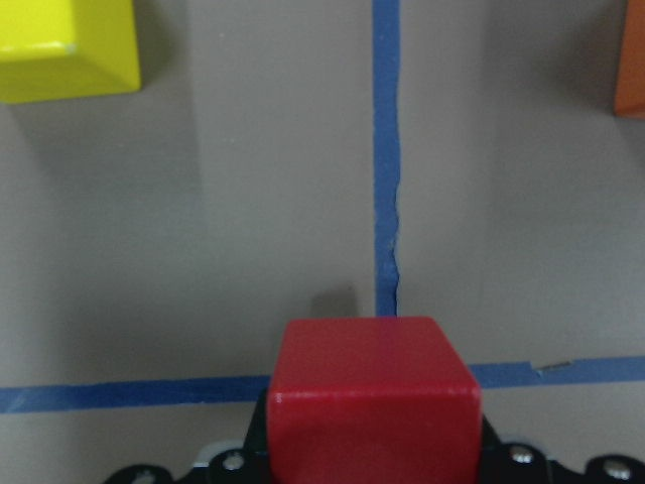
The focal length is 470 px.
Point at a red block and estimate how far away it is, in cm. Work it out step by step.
Pixel: (375, 403)
Edge pixels: (268, 400), (480, 400)
Size in pixels = 480 − 268 = 212 px
Physical size ≈ 5.1 cm
Distance = focal length × physical size ÷ size in pixels = 470 × 5.1 ÷ 212 = 11.3 cm
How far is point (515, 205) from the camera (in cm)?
15.8
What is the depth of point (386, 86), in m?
0.151
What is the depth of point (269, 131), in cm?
15.2
